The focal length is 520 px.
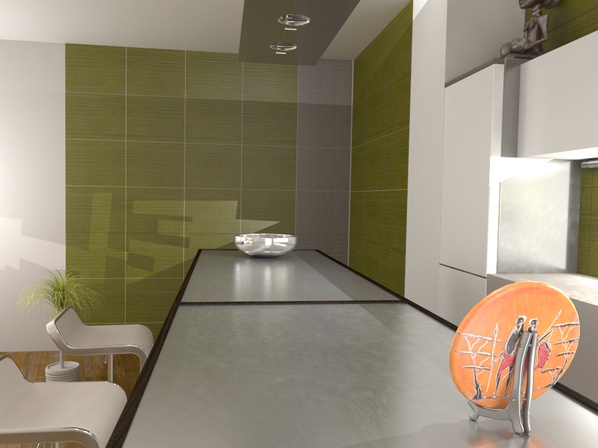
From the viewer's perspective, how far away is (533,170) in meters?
2.44

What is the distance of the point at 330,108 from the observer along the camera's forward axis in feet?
16.2

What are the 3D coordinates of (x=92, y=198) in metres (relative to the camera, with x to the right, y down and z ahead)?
(-1.86, -0.23, 4.67)

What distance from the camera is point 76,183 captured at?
4645 mm

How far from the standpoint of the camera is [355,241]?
4809mm

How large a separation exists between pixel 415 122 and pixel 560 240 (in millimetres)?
1240

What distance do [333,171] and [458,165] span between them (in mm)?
2308

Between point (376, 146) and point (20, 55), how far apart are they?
3.19 metres

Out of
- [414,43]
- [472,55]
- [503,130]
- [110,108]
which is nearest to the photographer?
[503,130]

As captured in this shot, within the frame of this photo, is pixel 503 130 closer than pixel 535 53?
Yes

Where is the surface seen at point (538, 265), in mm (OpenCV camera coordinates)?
(1143, 199, 2470)

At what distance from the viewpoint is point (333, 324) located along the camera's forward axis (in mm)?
1202

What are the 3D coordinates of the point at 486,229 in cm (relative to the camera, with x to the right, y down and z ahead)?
(88, 3, 243)

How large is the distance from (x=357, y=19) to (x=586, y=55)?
2155 mm

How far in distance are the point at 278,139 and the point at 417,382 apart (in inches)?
166

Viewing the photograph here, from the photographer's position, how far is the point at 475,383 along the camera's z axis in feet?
2.15

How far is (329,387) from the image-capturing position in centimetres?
80

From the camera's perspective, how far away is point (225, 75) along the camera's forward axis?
479cm

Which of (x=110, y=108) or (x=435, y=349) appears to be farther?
(x=110, y=108)

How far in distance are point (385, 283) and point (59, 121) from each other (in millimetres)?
3172

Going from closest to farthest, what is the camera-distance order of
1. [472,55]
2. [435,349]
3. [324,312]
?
[435,349]
[324,312]
[472,55]

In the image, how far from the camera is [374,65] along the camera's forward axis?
4.28m

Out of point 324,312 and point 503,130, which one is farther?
point 503,130
